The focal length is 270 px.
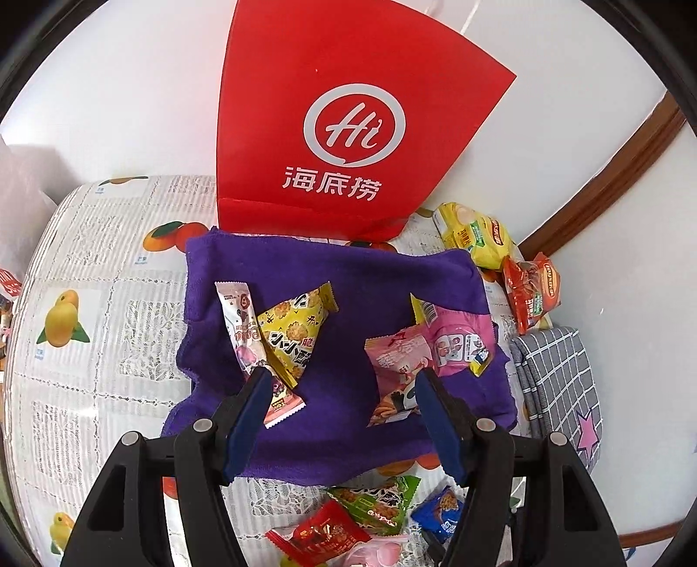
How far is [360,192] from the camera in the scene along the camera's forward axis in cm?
25.3

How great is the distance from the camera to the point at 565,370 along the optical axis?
345 millimetres

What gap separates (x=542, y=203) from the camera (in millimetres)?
446

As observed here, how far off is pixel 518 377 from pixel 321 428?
299mm

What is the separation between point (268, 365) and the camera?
198 millimetres

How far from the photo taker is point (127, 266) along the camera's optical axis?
8.48 inches

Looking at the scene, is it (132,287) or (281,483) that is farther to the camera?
(132,287)

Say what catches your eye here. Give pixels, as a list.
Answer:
- brown wooden strip (610, 174)

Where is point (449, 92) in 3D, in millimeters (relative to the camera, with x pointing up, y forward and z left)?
(169, 153, -84)

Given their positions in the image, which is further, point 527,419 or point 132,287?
point 527,419

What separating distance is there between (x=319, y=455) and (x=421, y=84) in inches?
11.72

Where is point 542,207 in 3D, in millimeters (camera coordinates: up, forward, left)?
(218, 458, -451)

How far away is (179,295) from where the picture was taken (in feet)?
0.741

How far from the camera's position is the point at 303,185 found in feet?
0.769

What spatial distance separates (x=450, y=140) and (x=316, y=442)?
29.2 cm

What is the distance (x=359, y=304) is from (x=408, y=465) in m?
0.175

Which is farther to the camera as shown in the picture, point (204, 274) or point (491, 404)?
point (491, 404)

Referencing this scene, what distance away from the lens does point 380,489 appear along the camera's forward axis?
0.178 metres
